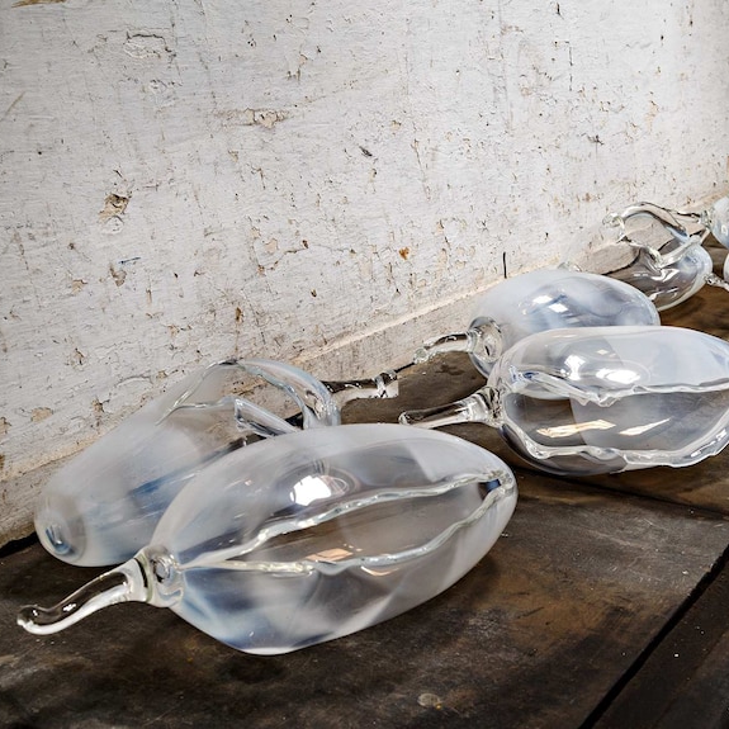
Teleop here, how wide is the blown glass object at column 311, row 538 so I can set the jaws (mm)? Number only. 153
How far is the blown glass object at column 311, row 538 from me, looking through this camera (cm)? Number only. 108
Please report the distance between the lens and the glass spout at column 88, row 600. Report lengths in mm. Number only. 1056
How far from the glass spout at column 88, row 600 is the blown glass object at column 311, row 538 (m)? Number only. 0.16
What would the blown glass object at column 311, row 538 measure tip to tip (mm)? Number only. 376
